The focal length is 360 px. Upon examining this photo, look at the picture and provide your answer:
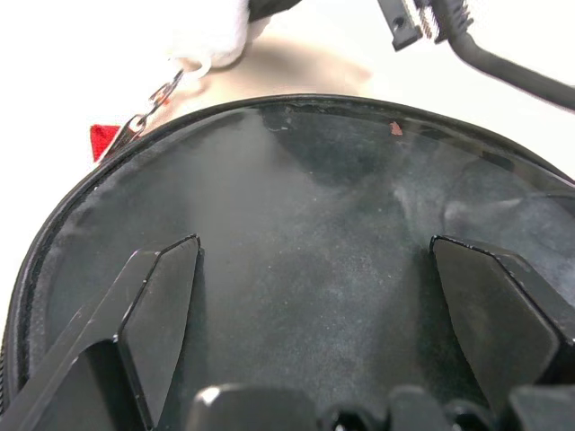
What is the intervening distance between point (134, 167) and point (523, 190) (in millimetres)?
136

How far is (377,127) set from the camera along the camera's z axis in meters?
0.14

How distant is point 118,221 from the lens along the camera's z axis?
10.8 centimetres

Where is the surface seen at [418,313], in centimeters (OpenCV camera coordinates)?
(3.6, 2.6, 9.8)

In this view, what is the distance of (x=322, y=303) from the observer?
0.10 m

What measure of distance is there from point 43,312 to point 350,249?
84mm

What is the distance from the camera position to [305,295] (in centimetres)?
9.9

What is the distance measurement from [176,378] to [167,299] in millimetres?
24

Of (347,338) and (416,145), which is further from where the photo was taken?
(416,145)

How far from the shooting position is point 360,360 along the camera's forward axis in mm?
91

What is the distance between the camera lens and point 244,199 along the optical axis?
0.390 feet

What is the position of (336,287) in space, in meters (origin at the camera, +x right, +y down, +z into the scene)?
(0.014, 0.020, 0.102)

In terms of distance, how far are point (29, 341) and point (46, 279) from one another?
0.02m

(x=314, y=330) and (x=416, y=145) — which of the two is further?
(x=416, y=145)

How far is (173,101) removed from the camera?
6.59 inches

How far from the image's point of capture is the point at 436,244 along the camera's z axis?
10.3cm

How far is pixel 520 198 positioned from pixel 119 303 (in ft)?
0.41

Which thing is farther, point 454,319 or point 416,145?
point 416,145

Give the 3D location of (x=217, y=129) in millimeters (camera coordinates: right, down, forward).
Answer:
(-27, -34, 137)

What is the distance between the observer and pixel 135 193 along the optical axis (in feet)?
0.38

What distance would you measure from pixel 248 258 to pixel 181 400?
0.04 metres
